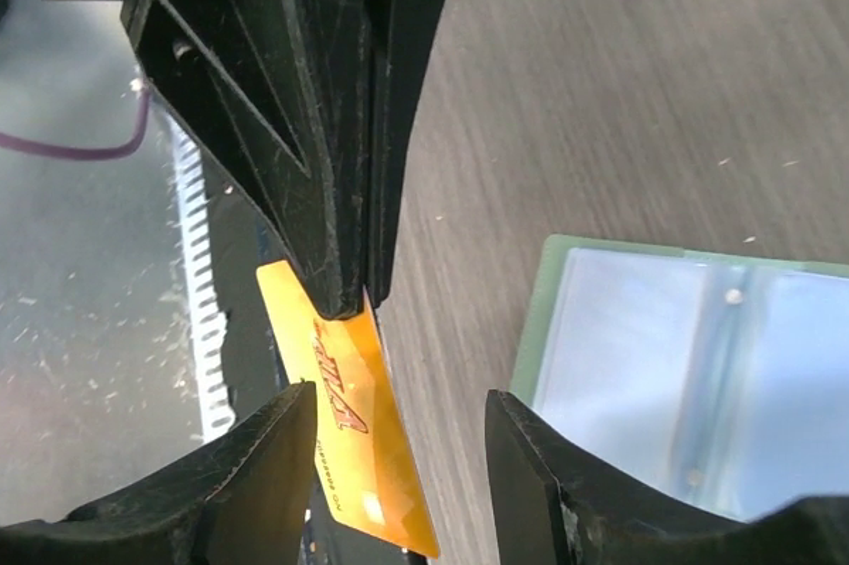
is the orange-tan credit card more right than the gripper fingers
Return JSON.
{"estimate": false}

